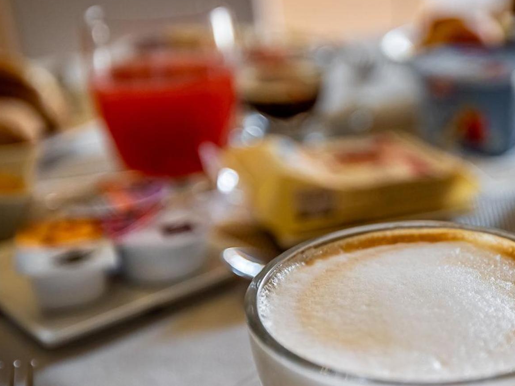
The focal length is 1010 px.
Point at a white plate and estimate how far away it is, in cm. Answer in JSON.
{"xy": [98, 310], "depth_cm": 46.0}
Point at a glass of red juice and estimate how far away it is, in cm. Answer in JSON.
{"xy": [163, 86], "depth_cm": 58.5}
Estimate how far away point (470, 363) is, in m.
0.321
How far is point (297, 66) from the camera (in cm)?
64.7
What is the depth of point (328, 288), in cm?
35.7
